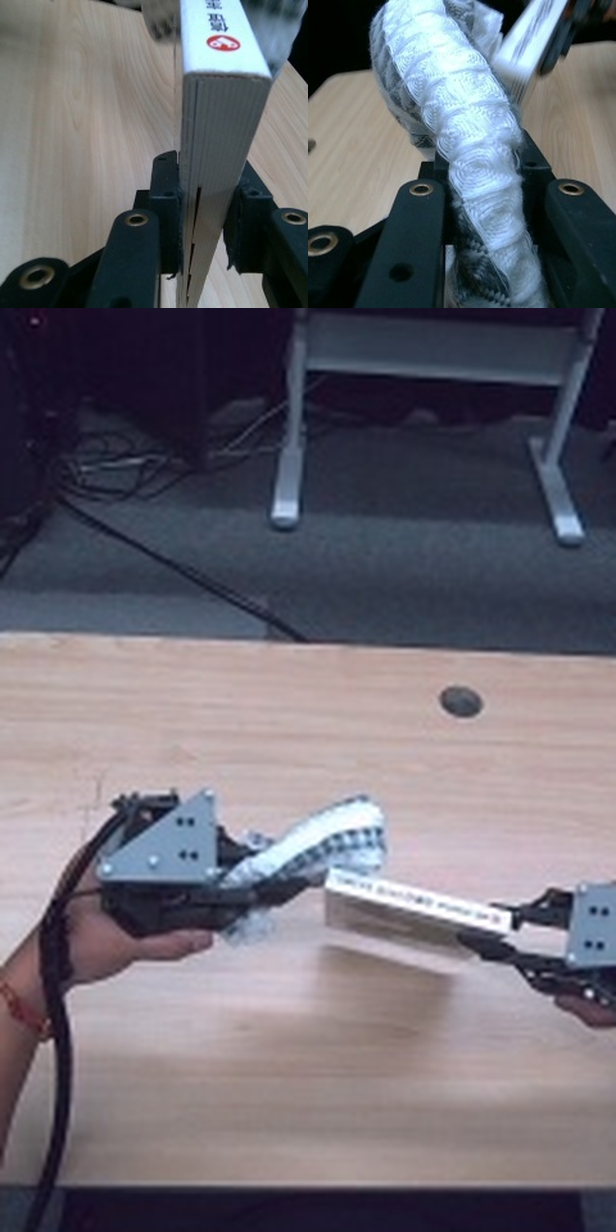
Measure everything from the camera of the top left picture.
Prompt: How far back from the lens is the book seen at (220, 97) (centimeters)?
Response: about 5.5 centimeters

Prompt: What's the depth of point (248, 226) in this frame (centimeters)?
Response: about 7.3 centimeters

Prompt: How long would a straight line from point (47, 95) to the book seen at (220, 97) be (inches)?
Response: about 11.3 inches

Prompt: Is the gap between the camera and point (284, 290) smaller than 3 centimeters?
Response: no

